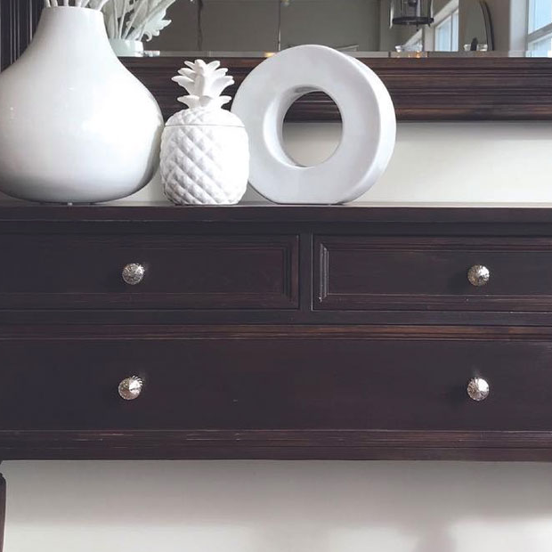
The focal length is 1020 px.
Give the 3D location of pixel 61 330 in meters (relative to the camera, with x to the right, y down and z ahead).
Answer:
(-0.31, 0.08, 1.50)

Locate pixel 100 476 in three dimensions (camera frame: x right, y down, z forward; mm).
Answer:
(-336, 384, 1941)

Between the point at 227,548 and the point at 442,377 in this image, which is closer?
the point at 442,377

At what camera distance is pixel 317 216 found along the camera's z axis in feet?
4.80

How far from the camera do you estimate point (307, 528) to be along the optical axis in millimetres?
1931

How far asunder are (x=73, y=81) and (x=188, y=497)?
817 mm

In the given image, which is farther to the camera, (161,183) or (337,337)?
(161,183)

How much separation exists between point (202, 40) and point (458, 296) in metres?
0.73

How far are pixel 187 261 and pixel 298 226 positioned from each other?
0.17 meters

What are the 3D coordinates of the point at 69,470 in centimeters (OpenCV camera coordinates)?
(-40, 37, 194)

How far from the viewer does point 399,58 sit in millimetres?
1880

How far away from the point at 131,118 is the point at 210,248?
0.25m

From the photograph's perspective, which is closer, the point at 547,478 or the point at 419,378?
the point at 419,378

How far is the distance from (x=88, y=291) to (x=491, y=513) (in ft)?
2.97

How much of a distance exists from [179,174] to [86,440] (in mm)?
422

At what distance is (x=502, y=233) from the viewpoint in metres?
1.48

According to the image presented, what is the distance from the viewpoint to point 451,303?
148 centimetres

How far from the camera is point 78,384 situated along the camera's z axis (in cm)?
150

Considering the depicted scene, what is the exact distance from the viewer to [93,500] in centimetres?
194

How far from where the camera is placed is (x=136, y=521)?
1939 millimetres

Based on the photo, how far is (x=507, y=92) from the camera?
1869 millimetres
